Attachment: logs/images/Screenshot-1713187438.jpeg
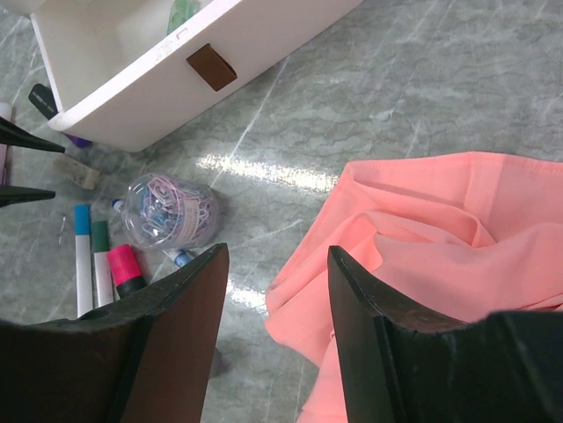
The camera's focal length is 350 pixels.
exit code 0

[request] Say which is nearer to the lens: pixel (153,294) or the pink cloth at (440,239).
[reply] Pixel (153,294)
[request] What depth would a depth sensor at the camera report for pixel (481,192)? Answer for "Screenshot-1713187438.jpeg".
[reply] About 8.6 in
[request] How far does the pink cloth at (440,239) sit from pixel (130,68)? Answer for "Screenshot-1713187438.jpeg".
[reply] About 9.4 in
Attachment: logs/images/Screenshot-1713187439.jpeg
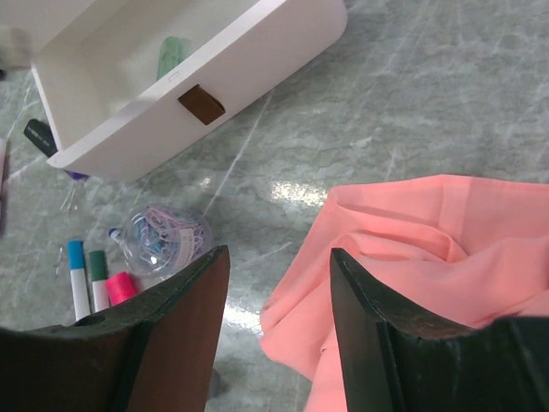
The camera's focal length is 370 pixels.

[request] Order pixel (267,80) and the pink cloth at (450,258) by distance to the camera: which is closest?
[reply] The pink cloth at (450,258)
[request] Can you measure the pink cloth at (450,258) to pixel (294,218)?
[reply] About 4.8 in
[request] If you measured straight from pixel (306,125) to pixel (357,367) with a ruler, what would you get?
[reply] About 9.7 in
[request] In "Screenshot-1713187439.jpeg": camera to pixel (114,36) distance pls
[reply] About 15.4 in
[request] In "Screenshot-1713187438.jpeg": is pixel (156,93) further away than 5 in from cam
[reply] Yes
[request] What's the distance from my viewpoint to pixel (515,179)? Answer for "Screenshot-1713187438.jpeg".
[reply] About 8.4 in
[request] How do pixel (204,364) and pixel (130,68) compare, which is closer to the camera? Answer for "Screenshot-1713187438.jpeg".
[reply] Pixel (204,364)
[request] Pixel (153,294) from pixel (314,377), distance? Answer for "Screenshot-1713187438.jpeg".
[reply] About 8.0 in
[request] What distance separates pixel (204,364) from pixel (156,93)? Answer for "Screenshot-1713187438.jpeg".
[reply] About 8.6 in
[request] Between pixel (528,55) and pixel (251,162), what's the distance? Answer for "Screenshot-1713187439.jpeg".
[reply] About 8.8 in
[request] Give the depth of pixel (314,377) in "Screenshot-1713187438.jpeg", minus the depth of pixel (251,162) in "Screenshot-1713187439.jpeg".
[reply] -2.6 in
